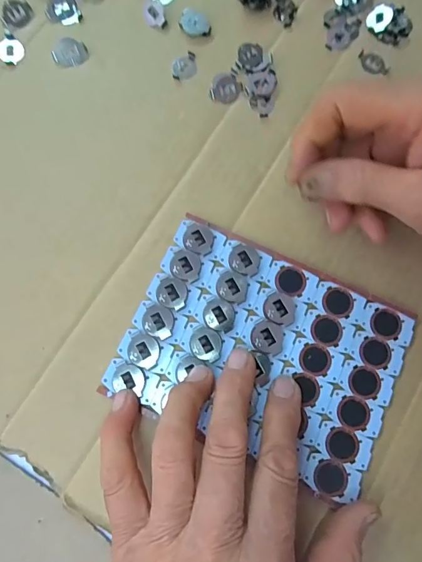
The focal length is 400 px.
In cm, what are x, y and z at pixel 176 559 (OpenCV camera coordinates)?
(-1.4, 11.2, 16.3)

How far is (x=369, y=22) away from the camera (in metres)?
0.285

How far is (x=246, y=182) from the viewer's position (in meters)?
0.256

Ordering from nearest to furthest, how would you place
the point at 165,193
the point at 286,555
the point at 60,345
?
the point at 286,555, the point at 60,345, the point at 165,193

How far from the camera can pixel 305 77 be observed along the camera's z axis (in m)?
0.276

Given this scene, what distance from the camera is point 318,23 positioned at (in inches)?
11.25

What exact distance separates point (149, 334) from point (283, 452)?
0.093m

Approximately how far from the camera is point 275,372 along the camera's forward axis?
22.8 cm

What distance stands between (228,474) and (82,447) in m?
0.090

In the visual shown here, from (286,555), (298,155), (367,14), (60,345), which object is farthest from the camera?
(367,14)

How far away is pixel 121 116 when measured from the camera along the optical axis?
0.264 metres

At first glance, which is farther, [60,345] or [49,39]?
[49,39]

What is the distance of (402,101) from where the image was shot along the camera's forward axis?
0.180 m

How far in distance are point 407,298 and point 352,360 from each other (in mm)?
53

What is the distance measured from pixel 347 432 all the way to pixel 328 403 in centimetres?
1.8

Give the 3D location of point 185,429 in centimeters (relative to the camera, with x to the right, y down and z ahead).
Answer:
(-1.2, 6.6, 18.1)

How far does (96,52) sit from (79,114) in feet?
0.168

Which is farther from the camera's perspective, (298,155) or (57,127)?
(57,127)

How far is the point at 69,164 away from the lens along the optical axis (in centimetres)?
25.2

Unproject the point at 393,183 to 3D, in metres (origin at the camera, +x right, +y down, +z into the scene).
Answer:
(0.087, -0.047, 0.193)

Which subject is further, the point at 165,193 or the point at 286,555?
the point at 165,193

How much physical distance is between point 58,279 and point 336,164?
169mm

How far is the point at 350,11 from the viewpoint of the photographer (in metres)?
0.288
